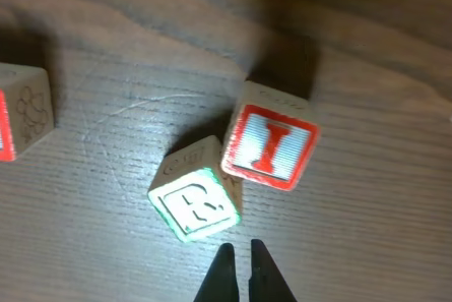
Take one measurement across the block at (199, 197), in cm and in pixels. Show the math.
Real span ~ 4.1 cm
Edge pixels: (176, 151), (216, 232)
Span in pixels = sqrt((216 - 176)**2 + (232 - 151)**2) = 90 px
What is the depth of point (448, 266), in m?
0.183
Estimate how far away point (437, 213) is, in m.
0.167
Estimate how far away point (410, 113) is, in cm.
14.5
